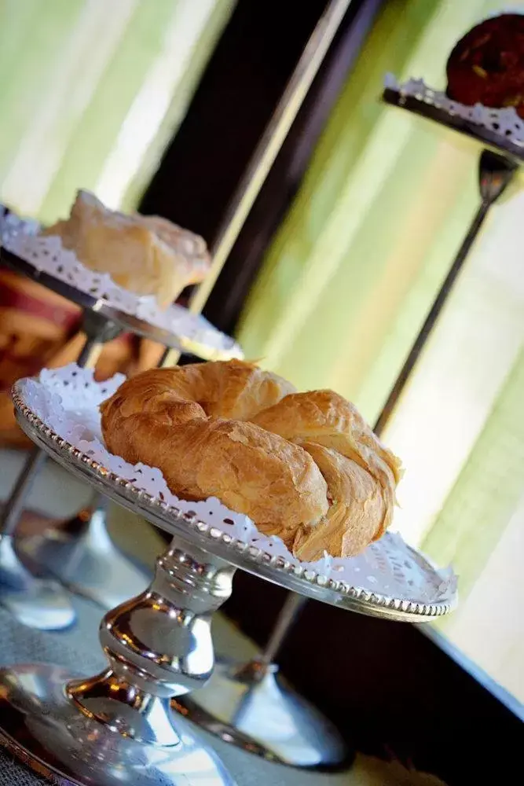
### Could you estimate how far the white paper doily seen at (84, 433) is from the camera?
It's about 70.5 cm away.

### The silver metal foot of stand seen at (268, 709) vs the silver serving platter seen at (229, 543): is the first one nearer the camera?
no

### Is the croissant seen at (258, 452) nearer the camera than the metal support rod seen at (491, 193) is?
yes

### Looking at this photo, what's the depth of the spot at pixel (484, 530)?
That's 94.2 cm.

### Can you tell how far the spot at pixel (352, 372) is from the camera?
Maybe 109.3 cm.

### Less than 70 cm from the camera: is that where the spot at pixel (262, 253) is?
no

